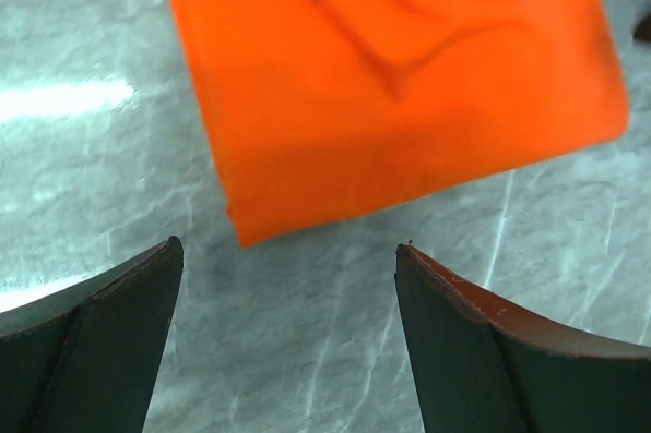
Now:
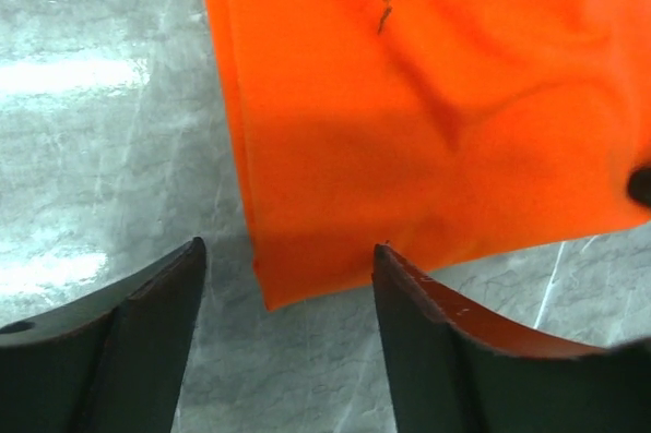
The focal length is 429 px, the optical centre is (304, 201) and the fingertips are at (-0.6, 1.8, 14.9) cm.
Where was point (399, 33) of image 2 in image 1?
out of view
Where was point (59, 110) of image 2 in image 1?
[48, 87]
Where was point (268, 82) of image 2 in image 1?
[224, 50]
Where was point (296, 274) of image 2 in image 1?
[266, 216]
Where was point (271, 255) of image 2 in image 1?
[242, 201]
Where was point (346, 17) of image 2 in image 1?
out of view
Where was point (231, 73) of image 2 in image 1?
[193, 46]
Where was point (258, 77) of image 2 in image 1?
[216, 46]
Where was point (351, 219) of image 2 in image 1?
[309, 164]
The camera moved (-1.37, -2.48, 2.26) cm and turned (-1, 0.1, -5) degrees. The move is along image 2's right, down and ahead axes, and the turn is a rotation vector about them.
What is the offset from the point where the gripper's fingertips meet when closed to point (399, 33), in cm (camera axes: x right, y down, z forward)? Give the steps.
In image 1: out of view, so can't triangulate
Estimated depth ≈ 14.8 cm
Right of the camera = (x - centre x) · depth / focal length = (399 - 304) · 14.8 / 429 = 3.3 cm
Down from the camera = (y - centre y) · depth / focal length = (33 - 201) · 14.8 / 429 = -5.8 cm
From the fingertips = (right, down, depth) - fingertips = (3.3, -5.8, 14.8) - (-0.6, 1.8, 14.9) = (3.9, -7.6, -0.1) cm
Between the fingers? no
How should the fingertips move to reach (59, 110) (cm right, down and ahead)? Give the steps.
In image 1: (48, 87)
Lens distortion: small
Corrected for the turn = (48, 87) rotated by (1, -0.1, 5) degrees = (57, 57)
Disparity in y = 57 - 110 = -53 px
Pixels from centre = 57 - 201 = -144 px
Depth = (focal length · move down - pixels from centre · move ahead) / disparity = (429 · (-2.48) - (-144) · 2.26) / (-53) = (-1063.92 - (-325.44)) / (-53) = -738.48 / (-53) = 13.9 cm
Right of the camera = (x - centre x) · depth / focal length = (59 - 304) · 13.9 / 429 = -7.9 cm
Down from the camera = (y - centre y) · depth / focal length = (110 - 201) · 13.9 / 429 = -2.9 cm
From the fingertips = (right, down, depth) - fingertips = (-7.9, -2.9, 13.9) - (-0.6, 1.8, 14.9) = (-7.3, -4.7, -1.0) cm
Between the fingers? no
